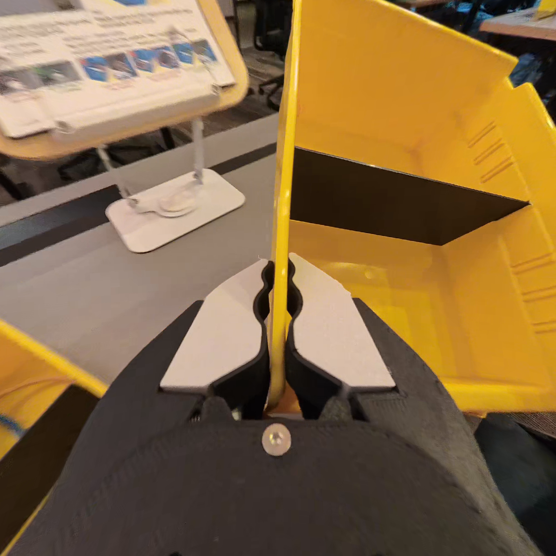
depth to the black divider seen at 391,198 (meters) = 0.18
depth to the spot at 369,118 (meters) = 0.26
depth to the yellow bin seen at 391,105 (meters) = 0.25
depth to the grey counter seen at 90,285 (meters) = 0.35
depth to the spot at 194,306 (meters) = 0.09
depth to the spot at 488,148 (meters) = 0.22
